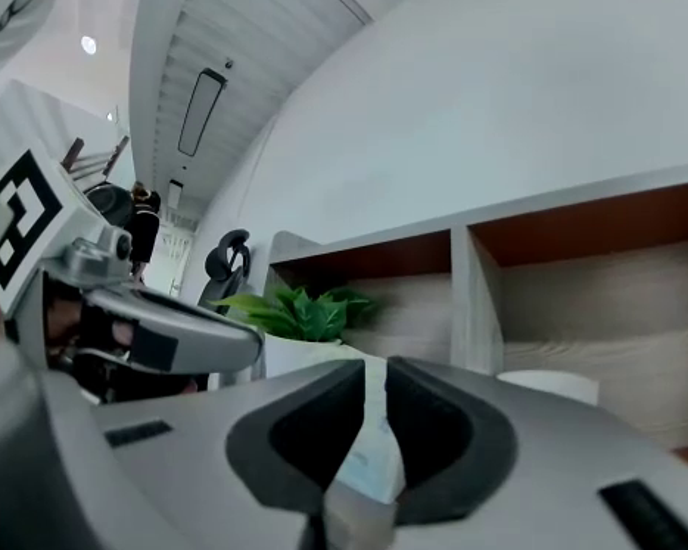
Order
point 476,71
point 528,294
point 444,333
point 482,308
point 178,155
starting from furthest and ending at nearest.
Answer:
1. point 178,155
2. point 476,71
3. point 444,333
4. point 528,294
5. point 482,308

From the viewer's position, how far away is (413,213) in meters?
0.345

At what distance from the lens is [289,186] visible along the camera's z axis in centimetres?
78.5

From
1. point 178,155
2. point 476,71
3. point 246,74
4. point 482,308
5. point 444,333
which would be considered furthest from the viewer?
point 178,155

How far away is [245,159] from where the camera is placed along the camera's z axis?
1.922 m

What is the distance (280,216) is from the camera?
2.497 feet

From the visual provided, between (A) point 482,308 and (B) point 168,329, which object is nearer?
(B) point 168,329

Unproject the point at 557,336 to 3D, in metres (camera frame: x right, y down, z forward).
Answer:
(0.215, 0.071, 0.168)

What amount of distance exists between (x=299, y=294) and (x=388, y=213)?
0.218 metres

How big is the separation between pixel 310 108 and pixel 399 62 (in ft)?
1.970

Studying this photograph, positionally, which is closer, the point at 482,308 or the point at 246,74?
the point at 482,308

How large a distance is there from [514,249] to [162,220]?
6390 mm

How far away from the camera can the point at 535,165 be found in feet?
0.679

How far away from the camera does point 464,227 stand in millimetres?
135

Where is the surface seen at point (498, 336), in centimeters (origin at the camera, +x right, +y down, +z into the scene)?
(15.3, 6.7, 19.2)

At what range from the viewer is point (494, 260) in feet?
0.644

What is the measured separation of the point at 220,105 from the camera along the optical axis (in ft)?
5.562

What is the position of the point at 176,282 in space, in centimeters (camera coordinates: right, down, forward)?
(-386.4, 25.1, 460.6)

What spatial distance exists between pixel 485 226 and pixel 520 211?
0.087ft

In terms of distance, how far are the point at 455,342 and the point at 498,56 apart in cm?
54.5

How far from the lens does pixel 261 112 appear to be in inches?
69.42

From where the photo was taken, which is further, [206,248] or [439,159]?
[206,248]
